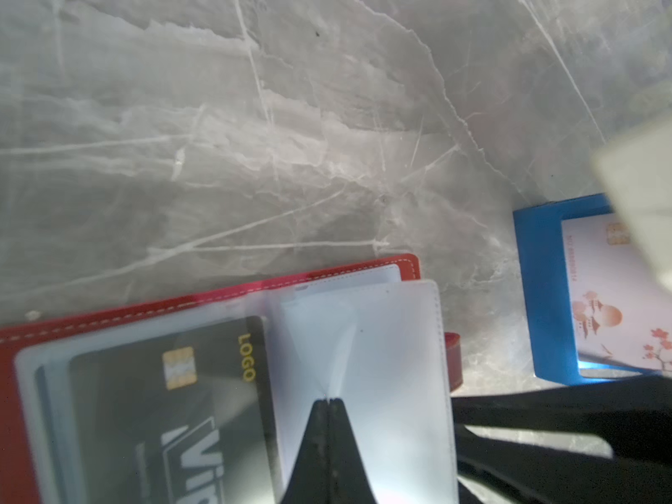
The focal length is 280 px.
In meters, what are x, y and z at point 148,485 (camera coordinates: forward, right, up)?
(0.087, -0.059, -0.069)

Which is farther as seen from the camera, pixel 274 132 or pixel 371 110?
pixel 371 110

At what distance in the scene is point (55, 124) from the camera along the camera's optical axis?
0.085 m

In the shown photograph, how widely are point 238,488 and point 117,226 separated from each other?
9.4cm

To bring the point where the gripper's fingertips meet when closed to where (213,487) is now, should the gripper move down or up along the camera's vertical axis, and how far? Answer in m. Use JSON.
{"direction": "down", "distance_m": 0.024}

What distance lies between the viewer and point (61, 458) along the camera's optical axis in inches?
3.14

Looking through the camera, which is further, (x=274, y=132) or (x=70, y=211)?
(x=274, y=132)

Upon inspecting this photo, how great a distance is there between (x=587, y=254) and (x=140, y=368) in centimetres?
23.1

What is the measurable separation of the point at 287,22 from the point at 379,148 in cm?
6.2

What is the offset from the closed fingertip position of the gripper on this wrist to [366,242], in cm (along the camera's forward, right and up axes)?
(3.7, 1.6, 5.5)

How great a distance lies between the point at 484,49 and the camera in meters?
0.174

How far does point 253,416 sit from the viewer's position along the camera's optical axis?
0.102 meters

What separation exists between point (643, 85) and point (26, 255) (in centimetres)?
45.8

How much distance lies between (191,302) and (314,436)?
5.9 centimetres

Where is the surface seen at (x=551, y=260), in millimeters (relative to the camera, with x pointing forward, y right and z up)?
(173, 132, -5)

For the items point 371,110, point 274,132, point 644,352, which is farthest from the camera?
point 644,352

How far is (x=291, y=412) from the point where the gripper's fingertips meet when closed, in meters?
0.020

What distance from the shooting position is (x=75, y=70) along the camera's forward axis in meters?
0.087

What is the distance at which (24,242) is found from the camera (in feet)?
0.264

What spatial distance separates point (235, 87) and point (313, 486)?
0.399ft

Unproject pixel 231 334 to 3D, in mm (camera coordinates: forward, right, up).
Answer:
(101, -38, -28)

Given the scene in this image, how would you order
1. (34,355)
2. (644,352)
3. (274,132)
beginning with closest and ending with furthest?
1. (34,355)
2. (274,132)
3. (644,352)

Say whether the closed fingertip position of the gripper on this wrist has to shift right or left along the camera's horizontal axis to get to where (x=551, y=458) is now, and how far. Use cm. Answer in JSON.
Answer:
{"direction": "right", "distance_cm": 6.0}

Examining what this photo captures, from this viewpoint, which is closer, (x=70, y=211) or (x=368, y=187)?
(x=70, y=211)

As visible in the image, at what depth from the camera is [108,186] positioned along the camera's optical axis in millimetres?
90

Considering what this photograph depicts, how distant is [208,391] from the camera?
0.096 m

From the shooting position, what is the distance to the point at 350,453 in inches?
2.77
